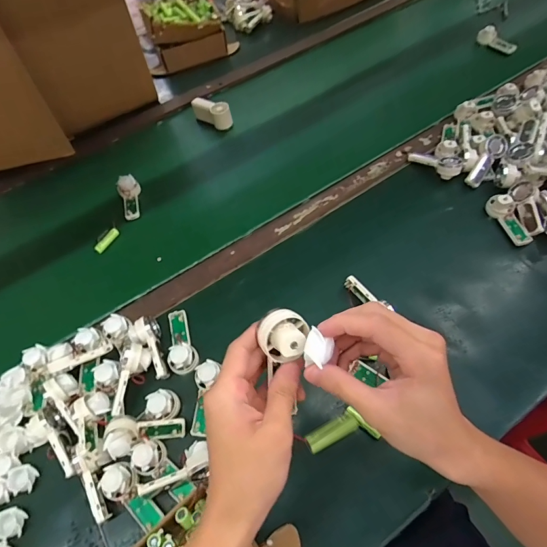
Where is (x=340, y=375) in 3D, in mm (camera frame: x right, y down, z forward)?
(48, 74, 262)

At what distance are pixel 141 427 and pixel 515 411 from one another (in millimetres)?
456

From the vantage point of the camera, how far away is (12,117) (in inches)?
25.58

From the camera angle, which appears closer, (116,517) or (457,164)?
(116,517)

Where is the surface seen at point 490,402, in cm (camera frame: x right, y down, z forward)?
(27.2, 16.2, 45.1)

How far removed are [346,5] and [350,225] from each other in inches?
29.58

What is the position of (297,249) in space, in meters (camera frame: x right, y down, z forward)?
(0.046, -0.045, 0.713)

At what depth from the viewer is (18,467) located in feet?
1.455

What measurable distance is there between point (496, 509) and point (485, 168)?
20.32 inches

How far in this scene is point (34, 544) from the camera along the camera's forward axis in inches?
16.11

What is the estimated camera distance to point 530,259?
1.822 feet

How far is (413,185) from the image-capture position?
63.9 centimetres

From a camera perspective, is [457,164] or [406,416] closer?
[406,416]

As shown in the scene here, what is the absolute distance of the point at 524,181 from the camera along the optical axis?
1.906 ft

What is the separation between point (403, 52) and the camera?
93.1 centimetres

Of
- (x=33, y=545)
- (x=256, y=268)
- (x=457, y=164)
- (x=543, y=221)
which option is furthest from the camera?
(x=256, y=268)

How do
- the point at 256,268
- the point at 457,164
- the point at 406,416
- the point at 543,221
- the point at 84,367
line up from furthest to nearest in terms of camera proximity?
the point at 256,268
the point at 457,164
the point at 543,221
the point at 84,367
the point at 406,416

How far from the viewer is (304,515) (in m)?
0.406

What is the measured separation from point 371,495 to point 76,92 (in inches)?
34.28

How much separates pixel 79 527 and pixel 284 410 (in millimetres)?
343

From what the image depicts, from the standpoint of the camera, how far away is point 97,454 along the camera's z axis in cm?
40.8

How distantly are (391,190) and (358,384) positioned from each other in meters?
0.461

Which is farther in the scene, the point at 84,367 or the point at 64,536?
the point at 84,367
